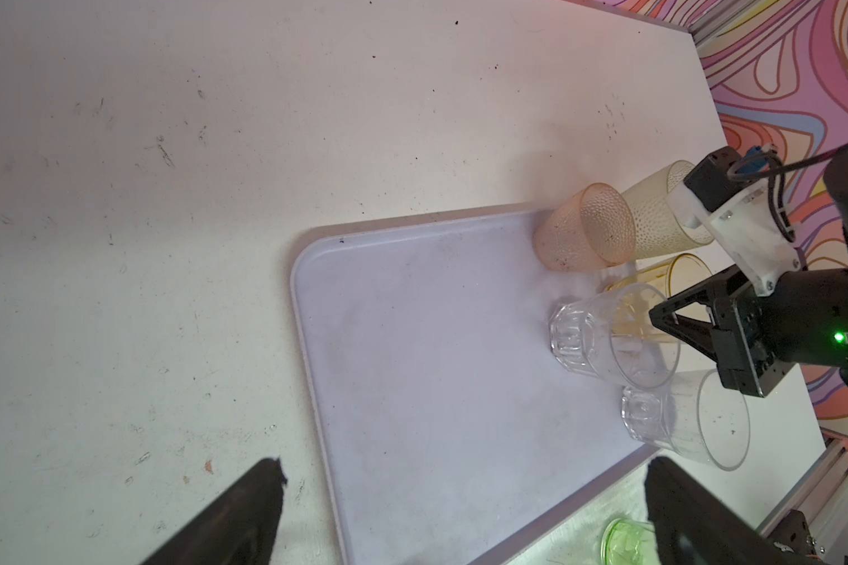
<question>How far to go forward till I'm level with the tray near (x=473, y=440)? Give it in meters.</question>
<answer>Approx. 0.164 m</answer>
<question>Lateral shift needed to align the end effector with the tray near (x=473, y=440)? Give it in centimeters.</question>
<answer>1.2 cm to the right</answer>
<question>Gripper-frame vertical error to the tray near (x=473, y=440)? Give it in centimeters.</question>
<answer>17.9 cm down</answer>
